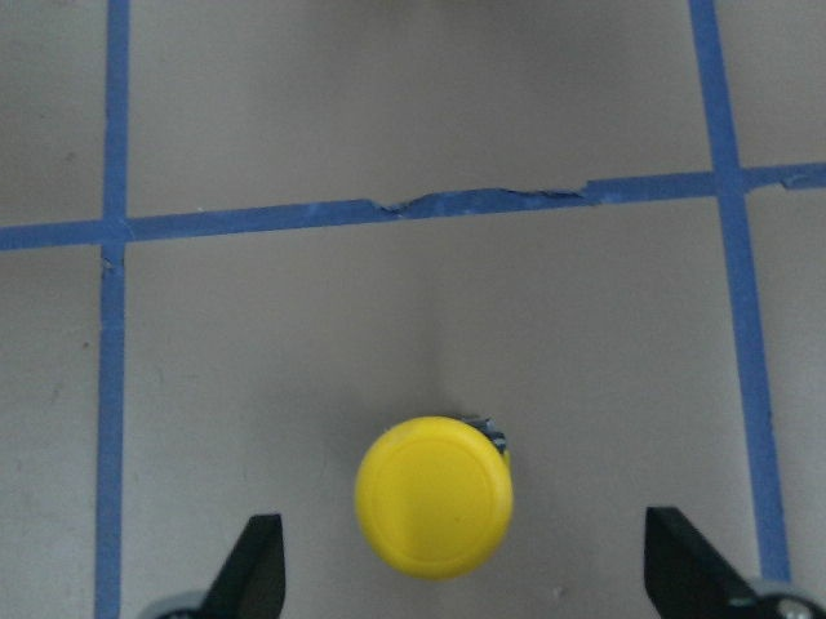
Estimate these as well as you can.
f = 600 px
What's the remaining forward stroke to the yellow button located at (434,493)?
roughly 1.1 centimetres
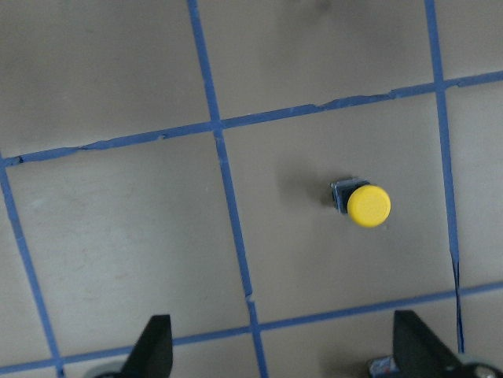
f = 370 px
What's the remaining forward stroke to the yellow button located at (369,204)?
roughly 17.2 centimetres
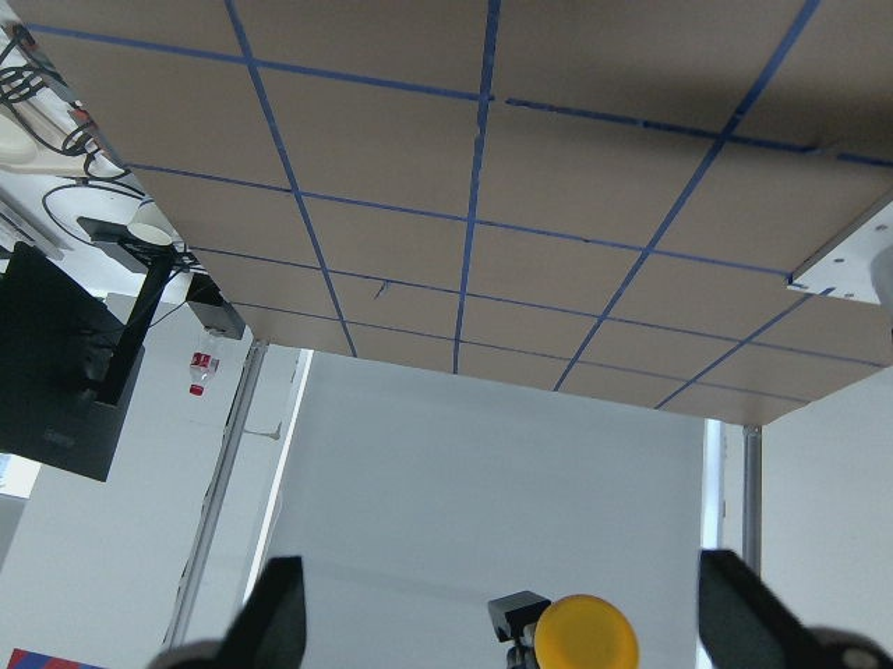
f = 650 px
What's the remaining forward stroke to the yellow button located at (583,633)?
roughly 17.8 centimetres
